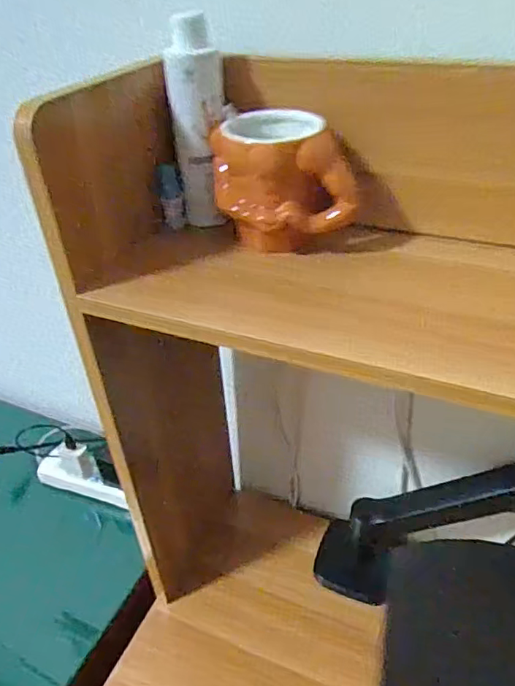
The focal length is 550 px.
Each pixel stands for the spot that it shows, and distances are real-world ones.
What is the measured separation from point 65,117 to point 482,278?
0.322 metres

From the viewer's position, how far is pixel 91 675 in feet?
2.104

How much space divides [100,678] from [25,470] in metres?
0.414

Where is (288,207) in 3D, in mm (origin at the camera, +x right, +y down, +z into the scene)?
(24, -105, 424)

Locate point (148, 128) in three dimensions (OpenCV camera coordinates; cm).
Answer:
(-8.9, -17.6, 45.0)

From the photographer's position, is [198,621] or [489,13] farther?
[489,13]

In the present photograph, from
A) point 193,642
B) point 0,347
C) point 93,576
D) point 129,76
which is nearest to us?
point 129,76

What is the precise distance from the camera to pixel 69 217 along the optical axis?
407 millimetres

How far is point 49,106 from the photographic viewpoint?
0.367 metres

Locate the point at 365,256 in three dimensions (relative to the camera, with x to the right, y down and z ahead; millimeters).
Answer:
(89, -72, 454)

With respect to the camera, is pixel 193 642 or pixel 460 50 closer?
pixel 193 642

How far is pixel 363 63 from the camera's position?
434mm

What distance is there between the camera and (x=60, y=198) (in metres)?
0.395

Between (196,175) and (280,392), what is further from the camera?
(280,392)

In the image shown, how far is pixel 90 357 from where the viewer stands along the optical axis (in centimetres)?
47.8

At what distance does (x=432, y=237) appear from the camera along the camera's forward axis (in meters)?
0.459

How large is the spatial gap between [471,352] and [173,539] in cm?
51.6

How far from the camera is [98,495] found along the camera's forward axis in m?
0.876

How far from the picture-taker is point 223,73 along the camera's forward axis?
441 millimetres

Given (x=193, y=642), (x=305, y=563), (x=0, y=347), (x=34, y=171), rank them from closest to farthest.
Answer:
(x=34, y=171), (x=193, y=642), (x=305, y=563), (x=0, y=347)

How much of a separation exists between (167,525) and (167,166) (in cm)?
45.2

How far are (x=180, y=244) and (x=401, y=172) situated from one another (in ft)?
0.676
